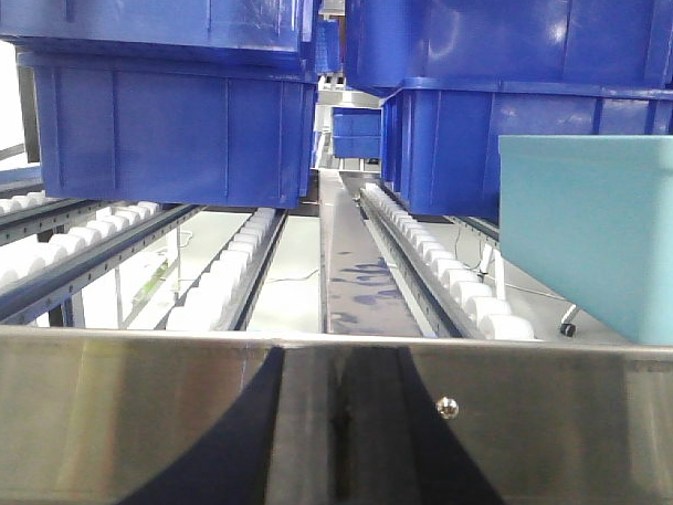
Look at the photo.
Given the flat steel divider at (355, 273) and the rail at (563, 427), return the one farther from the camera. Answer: The flat steel divider
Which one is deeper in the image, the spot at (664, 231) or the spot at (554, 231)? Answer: The spot at (554, 231)
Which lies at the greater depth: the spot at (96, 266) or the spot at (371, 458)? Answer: The spot at (96, 266)
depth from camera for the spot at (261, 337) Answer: 222 millimetres
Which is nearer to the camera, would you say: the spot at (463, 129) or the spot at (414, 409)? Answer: The spot at (414, 409)
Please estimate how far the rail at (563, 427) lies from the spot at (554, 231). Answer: 188 millimetres
